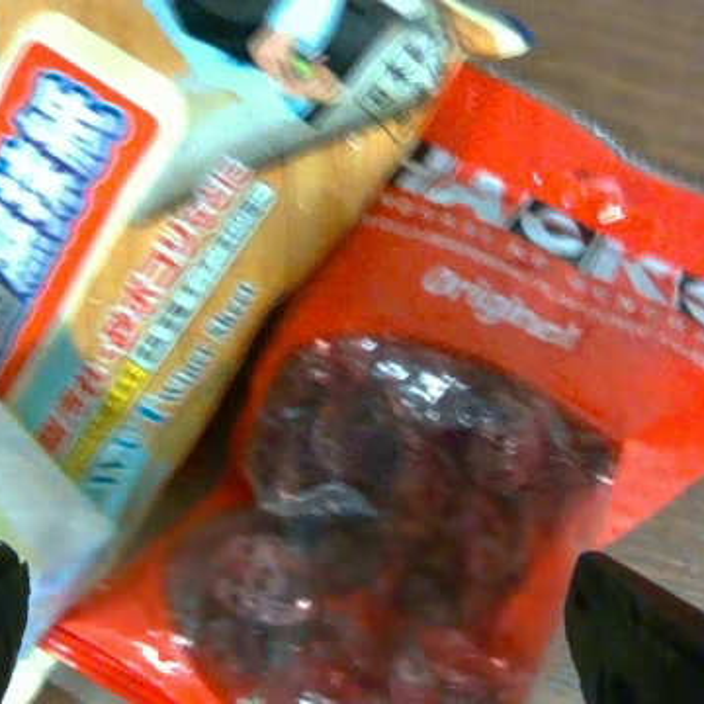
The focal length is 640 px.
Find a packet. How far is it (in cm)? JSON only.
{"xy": [562, 323], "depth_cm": 11.8}
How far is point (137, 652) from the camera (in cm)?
12.3
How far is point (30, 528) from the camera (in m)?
0.110
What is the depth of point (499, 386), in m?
0.114
